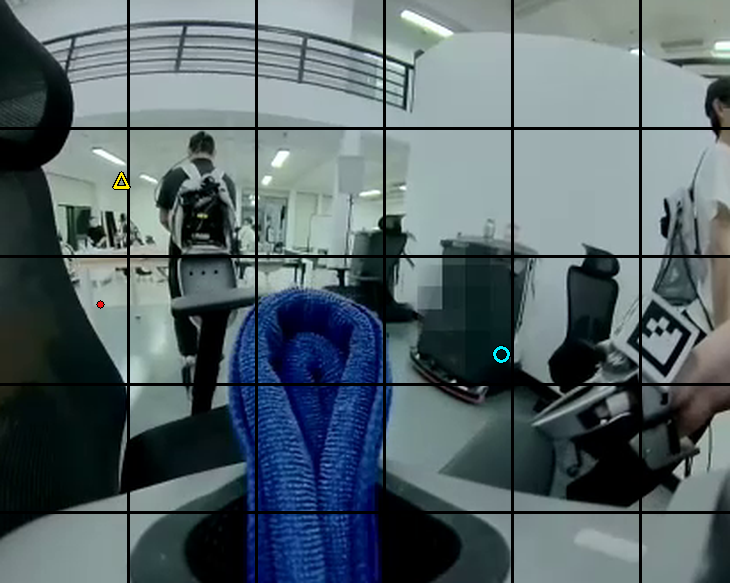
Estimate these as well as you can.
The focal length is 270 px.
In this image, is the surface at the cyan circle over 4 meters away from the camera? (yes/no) no
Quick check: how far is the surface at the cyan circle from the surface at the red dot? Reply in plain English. Straight line: 4.51 meters.
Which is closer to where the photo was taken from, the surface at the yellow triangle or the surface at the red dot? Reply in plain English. The surface at the red dot, by the look of it.
